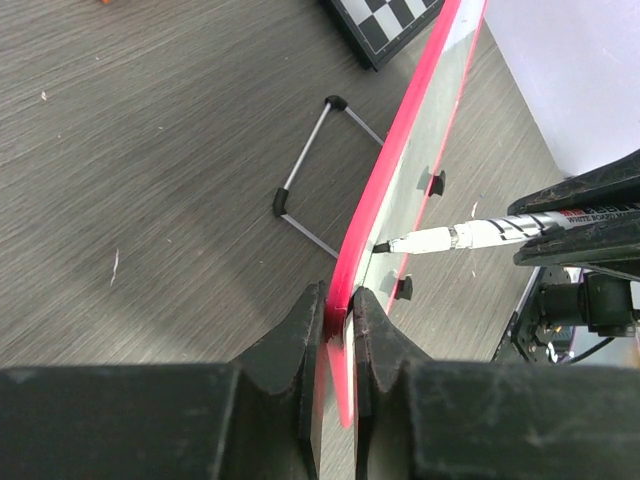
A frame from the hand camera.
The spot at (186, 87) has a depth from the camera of 36.1 centimeters.
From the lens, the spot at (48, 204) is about 29.0 centimeters away.
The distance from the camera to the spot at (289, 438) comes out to 6.3 centimeters.
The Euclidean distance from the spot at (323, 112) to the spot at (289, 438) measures 41.3 centimeters.
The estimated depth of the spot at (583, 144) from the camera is 75.8 centimeters.
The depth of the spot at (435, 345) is 48.7 centimeters.
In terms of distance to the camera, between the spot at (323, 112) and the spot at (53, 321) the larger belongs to the spot at (323, 112).
